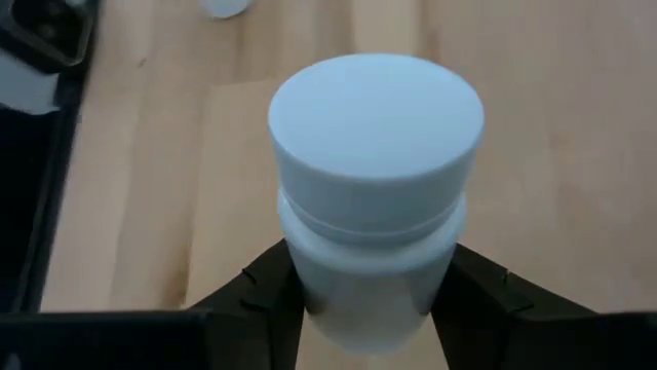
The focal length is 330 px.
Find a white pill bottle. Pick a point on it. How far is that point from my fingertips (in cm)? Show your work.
Where the fingertips would meet: at (361, 243), depth ≈ 10.9 cm
White pill bottle: at (377, 114), depth ≈ 5.8 cm
Ahead = object depth - fingertip depth = 5.8 - 10.9 = -5.1 cm
Right of the fingertips ≈ -0.2 cm
Down from the fingertips ≈ -3.1 cm
Distance = √(ahead² + right² + down²) = √((-5.1)² + (-0.2)² + (-3.1)²) = 6.0 cm
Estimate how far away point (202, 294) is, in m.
0.175
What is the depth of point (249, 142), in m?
0.193
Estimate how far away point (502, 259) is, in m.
0.155
